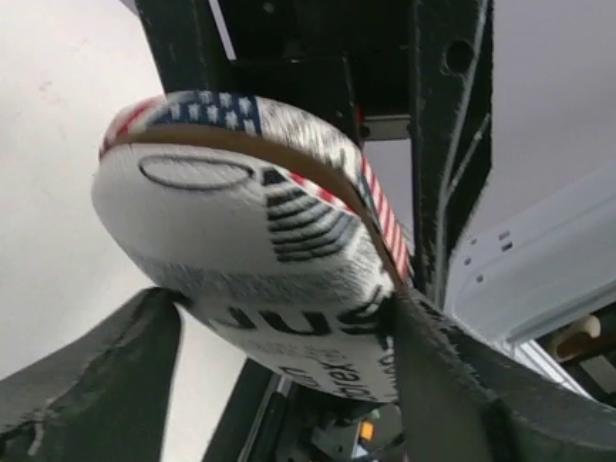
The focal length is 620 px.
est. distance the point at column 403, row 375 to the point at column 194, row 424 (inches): 12.5
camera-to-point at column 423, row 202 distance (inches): 7.6
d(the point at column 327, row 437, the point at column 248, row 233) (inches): 15.7
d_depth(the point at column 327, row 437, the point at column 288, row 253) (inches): 14.2
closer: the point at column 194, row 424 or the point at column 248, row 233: point at column 248, row 233
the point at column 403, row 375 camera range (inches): 5.1
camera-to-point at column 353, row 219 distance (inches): 4.8
